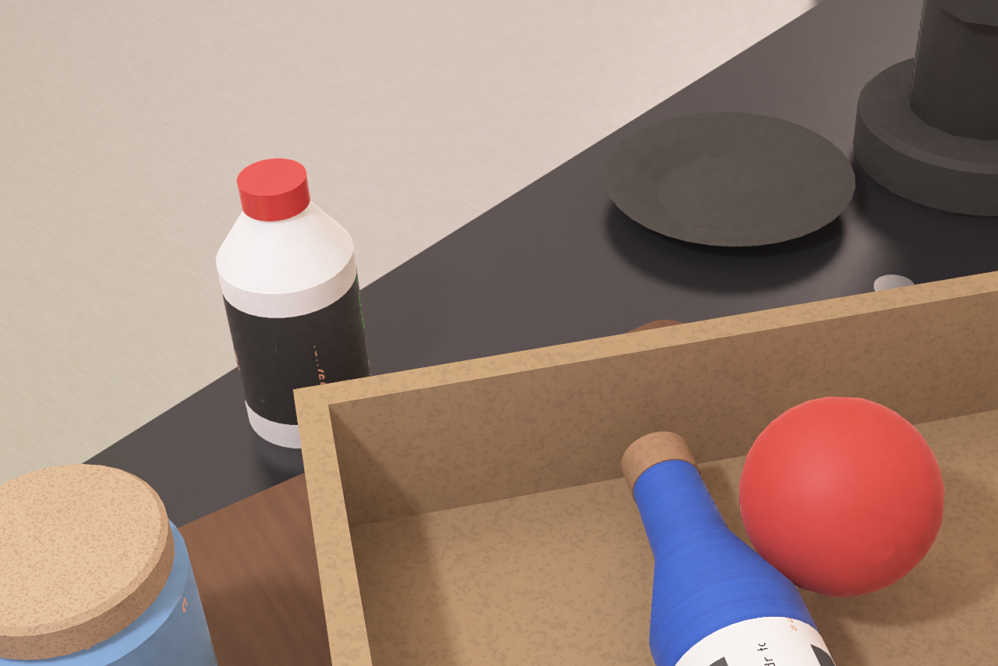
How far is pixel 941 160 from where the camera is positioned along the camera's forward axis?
77.7 cm

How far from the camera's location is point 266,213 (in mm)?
606

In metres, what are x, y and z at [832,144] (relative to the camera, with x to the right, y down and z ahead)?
(0.193, -0.109, 0.826)

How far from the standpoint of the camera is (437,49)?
2720 millimetres

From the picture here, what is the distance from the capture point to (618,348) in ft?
1.96

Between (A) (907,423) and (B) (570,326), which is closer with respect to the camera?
(A) (907,423)

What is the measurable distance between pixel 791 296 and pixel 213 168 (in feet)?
5.96

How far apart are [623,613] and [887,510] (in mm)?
124

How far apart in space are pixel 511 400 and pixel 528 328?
5.44 inches

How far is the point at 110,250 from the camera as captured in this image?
7.361 ft

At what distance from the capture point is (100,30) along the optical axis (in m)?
2.85

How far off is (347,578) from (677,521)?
0.14 m

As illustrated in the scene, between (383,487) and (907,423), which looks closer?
(907,423)

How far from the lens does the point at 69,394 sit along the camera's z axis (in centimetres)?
197.3

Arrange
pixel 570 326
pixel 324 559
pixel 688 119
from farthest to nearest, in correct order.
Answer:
pixel 688 119
pixel 570 326
pixel 324 559

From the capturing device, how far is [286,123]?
2.53m

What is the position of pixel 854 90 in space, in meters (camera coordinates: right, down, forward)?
(0.227, -0.155, 0.907)
